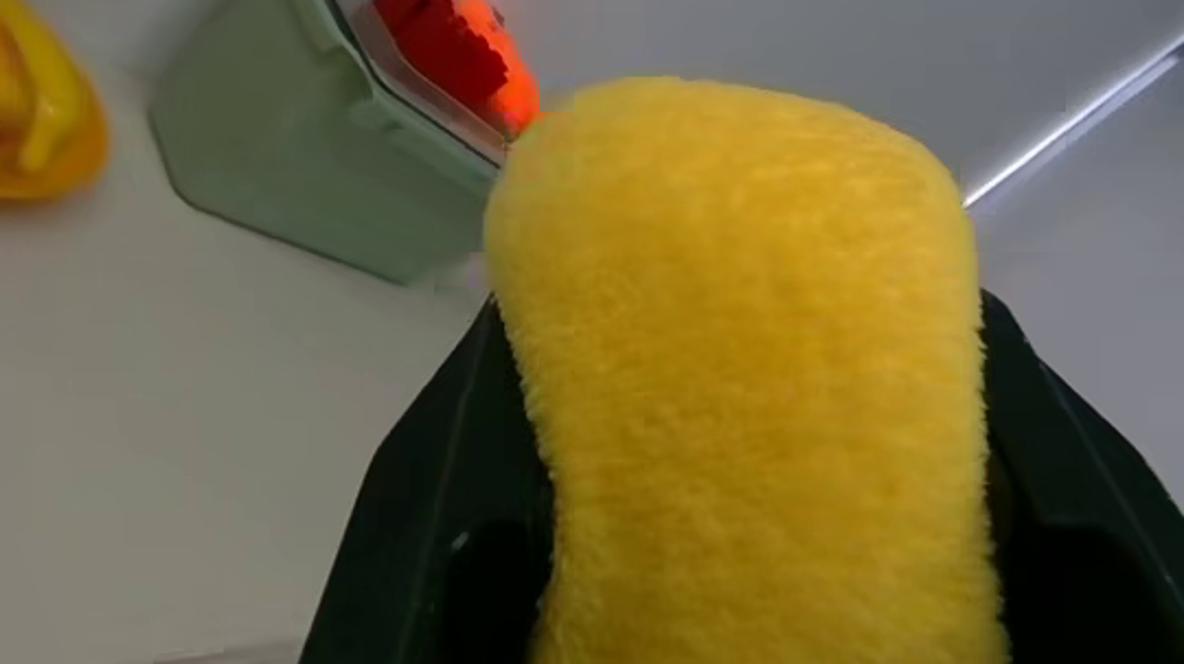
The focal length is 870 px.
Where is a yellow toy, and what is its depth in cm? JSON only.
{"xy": [735, 270], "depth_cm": 6.5}
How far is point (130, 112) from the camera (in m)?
0.537
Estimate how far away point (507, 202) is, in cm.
7.6
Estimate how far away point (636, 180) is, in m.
0.070
